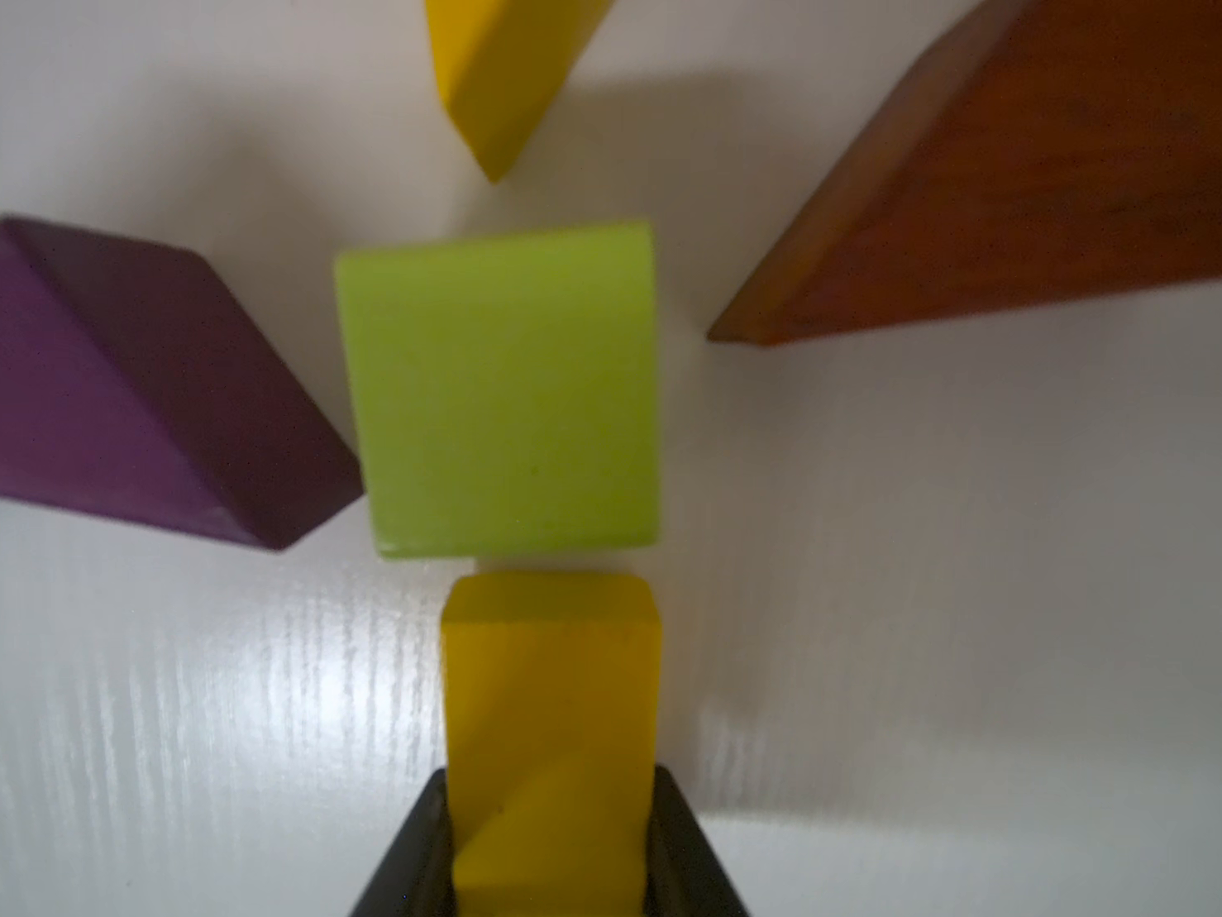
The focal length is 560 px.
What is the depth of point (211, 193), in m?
0.081
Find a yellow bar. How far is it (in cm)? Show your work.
Location: (517, 787)
Edge pixels: (448, 782), (651, 782)
Size in pixels = 651 - 448 = 203 px
True size ≈ 2.8 cm
Distance = focal length · true size / size in pixels = 560 · 2.8 / 203 = 7.7 cm
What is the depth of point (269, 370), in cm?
7.9
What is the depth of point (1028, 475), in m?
0.086
